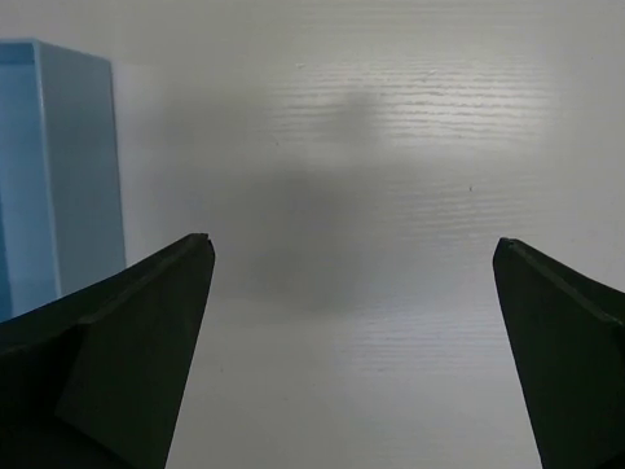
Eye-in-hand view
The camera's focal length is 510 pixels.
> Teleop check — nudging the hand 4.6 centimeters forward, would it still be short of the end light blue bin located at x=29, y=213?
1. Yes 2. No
1
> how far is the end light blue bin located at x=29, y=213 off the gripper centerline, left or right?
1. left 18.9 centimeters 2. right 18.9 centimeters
1
